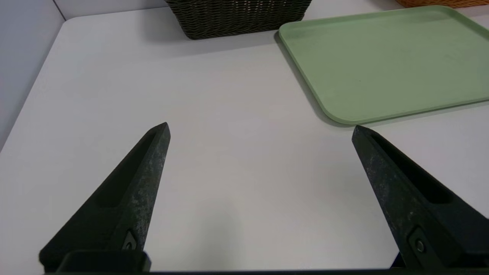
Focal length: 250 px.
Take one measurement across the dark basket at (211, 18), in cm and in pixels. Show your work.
Physical size: about 23.5 cm
Edges: (177, 19), (300, 19)
Size in pixels = 300 - 177 = 123 px
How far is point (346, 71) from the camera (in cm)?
39.3
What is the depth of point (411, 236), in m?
0.081
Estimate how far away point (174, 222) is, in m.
0.250
